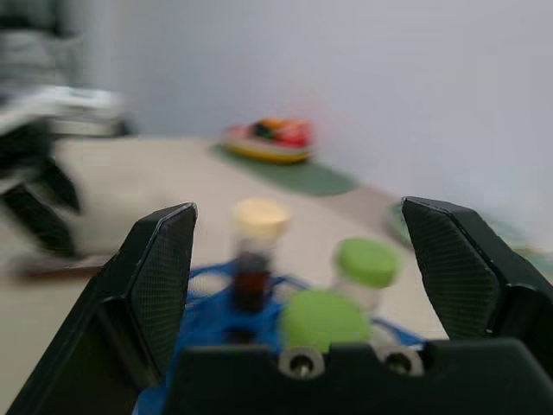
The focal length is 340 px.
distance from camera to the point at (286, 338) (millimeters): 133
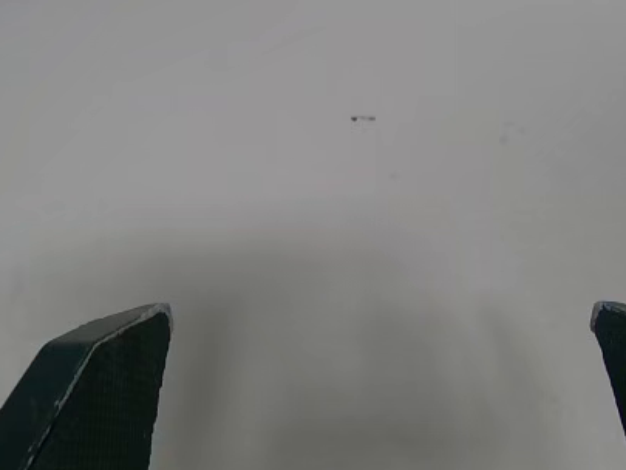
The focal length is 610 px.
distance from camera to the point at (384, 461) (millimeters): 141
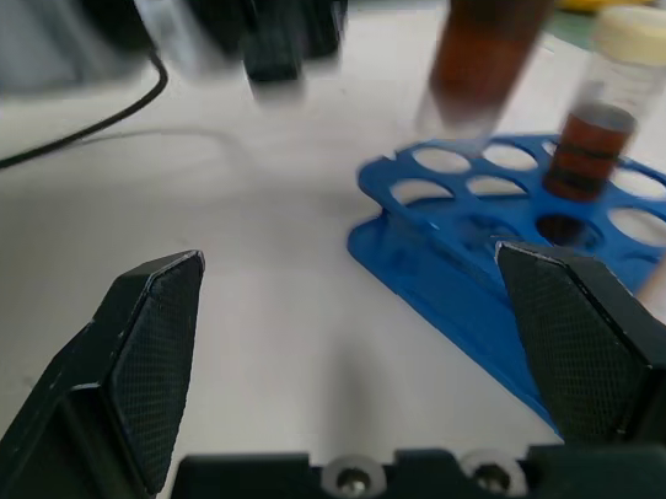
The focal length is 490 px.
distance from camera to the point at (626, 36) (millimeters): 172
